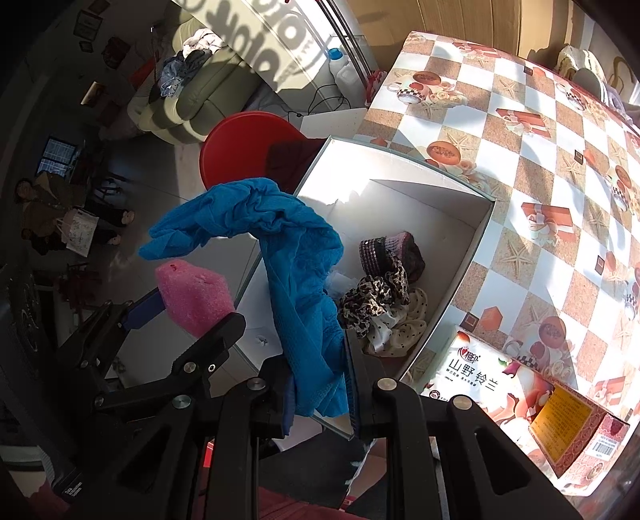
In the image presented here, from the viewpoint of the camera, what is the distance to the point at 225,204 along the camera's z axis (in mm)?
92

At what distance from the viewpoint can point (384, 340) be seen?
9.70 inches

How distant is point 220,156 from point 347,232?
0.483 m

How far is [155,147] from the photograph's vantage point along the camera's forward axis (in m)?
1.883

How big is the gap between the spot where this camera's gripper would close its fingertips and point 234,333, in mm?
54

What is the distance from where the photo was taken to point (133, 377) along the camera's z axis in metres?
1.635

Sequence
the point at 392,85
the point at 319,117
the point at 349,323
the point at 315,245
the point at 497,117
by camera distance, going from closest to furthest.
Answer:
the point at 315,245, the point at 349,323, the point at 497,117, the point at 392,85, the point at 319,117

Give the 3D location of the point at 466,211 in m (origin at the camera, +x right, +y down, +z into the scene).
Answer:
(0.172, -0.074, 0.254)

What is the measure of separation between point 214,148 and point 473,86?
63.5 centimetres

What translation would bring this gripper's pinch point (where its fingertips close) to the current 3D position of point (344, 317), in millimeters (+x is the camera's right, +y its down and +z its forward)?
(21, 8, 118)

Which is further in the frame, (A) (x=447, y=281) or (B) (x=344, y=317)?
(A) (x=447, y=281)

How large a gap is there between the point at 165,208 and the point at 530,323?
2.047m

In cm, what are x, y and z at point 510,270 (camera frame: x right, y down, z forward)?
(24.4, -0.4, 25.4)

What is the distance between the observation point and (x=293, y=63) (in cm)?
72.2

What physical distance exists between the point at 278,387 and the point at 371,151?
0.868 ft

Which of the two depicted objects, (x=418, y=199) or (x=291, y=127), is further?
(x=291, y=127)

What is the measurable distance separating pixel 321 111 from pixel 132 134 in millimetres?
2815

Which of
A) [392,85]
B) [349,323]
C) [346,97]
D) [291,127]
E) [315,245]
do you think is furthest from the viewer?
[346,97]

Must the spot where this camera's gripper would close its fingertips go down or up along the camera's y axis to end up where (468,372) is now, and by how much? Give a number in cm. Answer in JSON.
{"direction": "down", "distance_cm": 6.7}

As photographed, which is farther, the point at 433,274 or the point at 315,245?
the point at 433,274

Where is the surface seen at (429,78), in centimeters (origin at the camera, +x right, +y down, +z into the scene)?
(19.4, -35.5, 31.4)

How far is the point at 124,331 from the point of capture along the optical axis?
0.448ft

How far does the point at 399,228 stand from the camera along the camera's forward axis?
0.320 meters

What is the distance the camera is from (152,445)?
4.3cm

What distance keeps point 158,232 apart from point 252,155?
0.656m

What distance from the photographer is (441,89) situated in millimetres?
306

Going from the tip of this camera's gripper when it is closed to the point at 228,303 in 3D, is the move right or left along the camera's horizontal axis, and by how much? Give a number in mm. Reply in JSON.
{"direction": "left", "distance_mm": 57}
